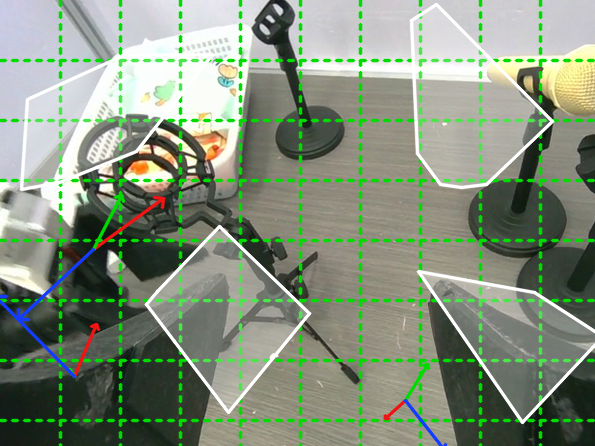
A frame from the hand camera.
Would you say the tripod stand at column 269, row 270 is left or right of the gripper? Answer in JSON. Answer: {"estimate": "left"}
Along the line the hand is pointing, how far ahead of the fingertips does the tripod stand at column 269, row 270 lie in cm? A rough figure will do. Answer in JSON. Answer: {"estimate_cm": 14}
